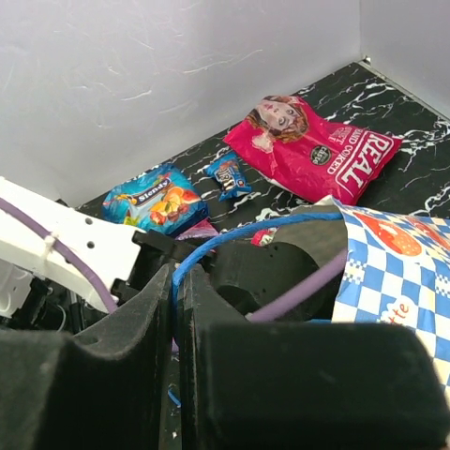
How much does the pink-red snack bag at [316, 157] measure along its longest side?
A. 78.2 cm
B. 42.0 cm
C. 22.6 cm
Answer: C.
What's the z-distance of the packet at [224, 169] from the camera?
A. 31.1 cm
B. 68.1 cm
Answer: B.
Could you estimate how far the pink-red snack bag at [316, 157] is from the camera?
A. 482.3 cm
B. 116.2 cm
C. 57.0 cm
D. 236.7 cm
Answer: C.
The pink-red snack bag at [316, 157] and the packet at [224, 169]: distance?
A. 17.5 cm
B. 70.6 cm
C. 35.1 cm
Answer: A.
